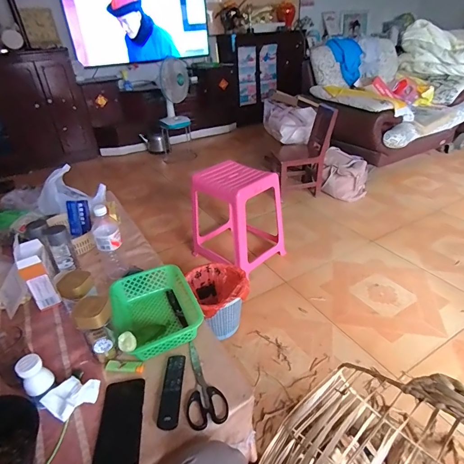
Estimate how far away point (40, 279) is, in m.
0.821
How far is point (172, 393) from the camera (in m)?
0.624
